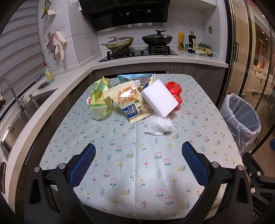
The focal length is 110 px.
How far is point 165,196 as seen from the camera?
0.548 ft

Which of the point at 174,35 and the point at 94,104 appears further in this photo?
the point at 174,35

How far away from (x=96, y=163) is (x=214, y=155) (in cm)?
32.3

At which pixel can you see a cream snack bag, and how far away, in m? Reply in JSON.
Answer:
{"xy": [132, 103], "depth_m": 0.348}

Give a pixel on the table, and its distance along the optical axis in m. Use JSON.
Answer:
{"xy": [137, 172], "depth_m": 0.220}

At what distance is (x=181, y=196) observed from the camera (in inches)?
6.20

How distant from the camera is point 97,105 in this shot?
0.34 meters

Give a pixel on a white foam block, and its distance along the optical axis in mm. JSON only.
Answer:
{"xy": [159, 98], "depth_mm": 298}

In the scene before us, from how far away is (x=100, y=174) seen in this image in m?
0.22

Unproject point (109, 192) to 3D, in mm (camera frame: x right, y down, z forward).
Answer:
(-66, 184, 184)

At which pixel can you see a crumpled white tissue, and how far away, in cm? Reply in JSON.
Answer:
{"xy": [159, 126], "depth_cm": 28.4}

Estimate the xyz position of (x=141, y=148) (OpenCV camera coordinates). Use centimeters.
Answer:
(1.0, 9.9, 26.9)

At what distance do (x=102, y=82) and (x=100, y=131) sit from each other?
17.7 centimetres

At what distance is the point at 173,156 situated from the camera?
0.781 feet

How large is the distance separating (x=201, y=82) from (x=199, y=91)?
0.56 m

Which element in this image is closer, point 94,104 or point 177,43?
point 94,104

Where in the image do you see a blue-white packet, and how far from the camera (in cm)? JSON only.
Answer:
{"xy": [134, 78], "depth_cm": 40.6}

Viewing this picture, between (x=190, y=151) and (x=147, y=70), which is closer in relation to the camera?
(x=190, y=151)

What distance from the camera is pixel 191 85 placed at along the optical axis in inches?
19.79

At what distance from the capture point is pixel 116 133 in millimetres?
323

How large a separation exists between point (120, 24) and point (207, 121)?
4.441 ft

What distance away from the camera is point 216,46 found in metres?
0.76

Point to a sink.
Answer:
(26, 112)
